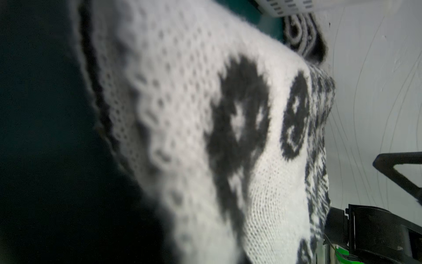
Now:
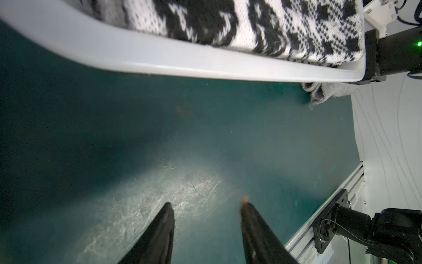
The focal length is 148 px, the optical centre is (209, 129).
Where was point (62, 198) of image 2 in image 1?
out of view
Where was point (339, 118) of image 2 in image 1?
hidden
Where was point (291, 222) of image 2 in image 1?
hidden
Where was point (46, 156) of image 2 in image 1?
out of view
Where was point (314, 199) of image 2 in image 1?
hidden
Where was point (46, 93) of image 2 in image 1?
out of view
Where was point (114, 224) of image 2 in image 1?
out of view
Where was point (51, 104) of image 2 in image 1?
out of view
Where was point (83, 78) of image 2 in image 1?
out of view
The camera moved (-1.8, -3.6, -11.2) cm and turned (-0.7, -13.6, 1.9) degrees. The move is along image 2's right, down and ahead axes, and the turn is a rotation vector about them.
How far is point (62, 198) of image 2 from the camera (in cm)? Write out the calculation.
Match in image 1: out of view, so can't triangulate
Depth ≈ 11.5 cm
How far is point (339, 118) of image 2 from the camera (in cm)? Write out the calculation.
Match in image 1: hidden, so can't triangulate
Depth ≈ 42.7 cm
